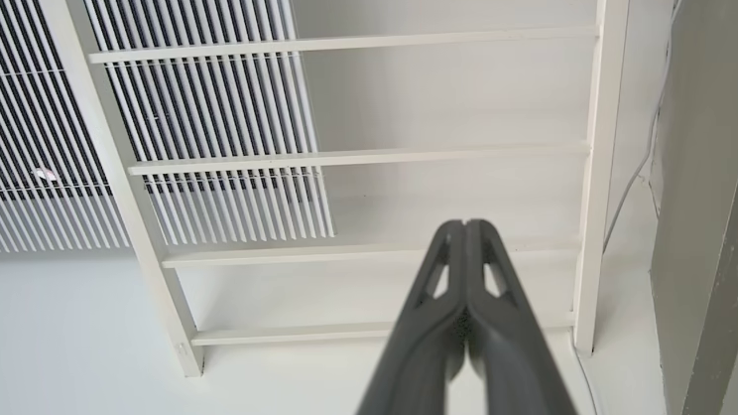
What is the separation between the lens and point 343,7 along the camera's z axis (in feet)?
2.656

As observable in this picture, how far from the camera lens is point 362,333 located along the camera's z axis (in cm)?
101.1

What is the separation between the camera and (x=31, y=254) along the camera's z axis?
120.2cm

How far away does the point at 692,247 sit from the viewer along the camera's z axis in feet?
2.372

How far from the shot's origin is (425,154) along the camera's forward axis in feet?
2.831

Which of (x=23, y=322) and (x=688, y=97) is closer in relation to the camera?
(x=688, y=97)

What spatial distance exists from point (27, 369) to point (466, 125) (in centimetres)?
103.8

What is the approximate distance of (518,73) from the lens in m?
0.840

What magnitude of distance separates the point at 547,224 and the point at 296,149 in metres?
0.531

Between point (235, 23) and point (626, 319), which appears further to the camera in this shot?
point (626, 319)

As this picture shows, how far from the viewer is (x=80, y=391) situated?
1.081 metres

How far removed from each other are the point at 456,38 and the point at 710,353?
2.327 feet

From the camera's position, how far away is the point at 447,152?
86.0 cm

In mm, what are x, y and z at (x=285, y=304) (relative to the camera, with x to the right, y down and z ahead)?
(-168, 200, 1051)

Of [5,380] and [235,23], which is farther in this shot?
[5,380]

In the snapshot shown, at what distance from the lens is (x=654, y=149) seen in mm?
817

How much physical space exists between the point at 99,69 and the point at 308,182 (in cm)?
36.6

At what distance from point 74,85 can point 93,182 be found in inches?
11.48

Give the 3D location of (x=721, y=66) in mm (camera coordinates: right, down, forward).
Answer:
(480, -194, 586)

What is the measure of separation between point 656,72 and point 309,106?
0.614m

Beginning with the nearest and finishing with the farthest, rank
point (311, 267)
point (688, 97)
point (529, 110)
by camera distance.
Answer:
1. point (688, 97)
2. point (529, 110)
3. point (311, 267)

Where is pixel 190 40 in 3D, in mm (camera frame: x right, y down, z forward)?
(-272, -260, 795)

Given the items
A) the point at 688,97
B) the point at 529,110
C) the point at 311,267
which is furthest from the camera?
the point at 311,267
